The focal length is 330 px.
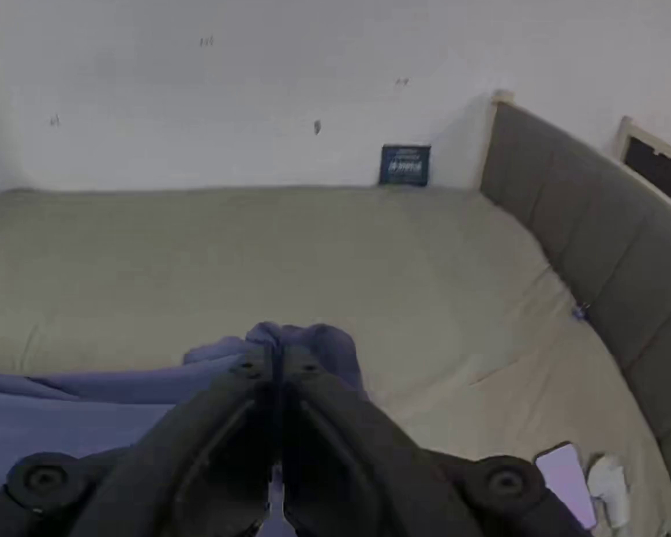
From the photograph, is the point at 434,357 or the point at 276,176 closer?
the point at 434,357

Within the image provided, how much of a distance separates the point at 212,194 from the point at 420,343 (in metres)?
0.77

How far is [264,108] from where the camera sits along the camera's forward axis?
2.990 feet

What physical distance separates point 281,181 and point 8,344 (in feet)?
3.05

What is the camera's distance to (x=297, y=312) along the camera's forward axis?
62.3 centimetres

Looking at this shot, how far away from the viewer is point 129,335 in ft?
1.72

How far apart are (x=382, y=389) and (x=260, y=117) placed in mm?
841

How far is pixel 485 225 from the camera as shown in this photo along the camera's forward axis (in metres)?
0.85

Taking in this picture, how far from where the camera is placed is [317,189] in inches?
40.79

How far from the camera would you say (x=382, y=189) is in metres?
1.06

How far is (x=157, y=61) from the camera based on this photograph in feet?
2.48

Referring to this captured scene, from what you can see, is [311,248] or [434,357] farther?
[311,248]

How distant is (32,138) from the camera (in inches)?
32.39

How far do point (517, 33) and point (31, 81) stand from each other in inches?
69.24

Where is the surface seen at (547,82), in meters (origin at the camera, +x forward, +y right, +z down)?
(0.923, 0.816, -0.623)

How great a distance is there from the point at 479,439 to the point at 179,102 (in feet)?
3.72

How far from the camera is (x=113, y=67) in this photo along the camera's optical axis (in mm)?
737

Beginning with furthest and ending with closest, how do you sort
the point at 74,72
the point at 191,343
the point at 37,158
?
the point at 37,158 > the point at 74,72 > the point at 191,343

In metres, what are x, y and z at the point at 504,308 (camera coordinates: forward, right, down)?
(0.623, 0.344, 0.091)

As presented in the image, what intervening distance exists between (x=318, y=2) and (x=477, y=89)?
58.9cm

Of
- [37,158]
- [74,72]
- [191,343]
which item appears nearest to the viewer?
[191,343]

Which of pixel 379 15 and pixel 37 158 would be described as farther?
pixel 37 158

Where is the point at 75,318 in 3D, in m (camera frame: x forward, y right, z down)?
(0.524, -0.515, 0.127)
